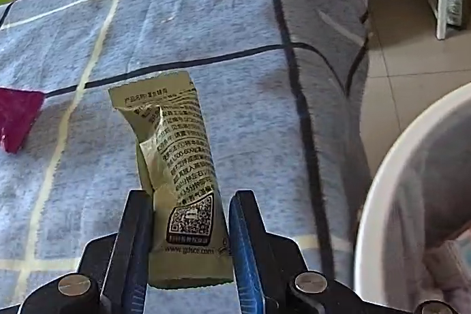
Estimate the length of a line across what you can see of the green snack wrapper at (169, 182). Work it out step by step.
Actual span ~ 2.2 cm
Endpoints: (142, 188), (215, 173)
Apparent span = sqrt((215 - 142)**2 + (188 - 173)**2) = 75 px
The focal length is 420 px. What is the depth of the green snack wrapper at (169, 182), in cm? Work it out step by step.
Distance = focal length * actual span / apparent span = 420 * 2.2 / 75 = 12.3 cm
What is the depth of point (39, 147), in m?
0.278
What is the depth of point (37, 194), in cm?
24.5
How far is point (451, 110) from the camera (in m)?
0.198
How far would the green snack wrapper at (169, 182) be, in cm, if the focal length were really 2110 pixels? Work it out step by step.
Distance = focal length * actual span / apparent span = 2110 * 2.2 / 75 = 61.9 cm
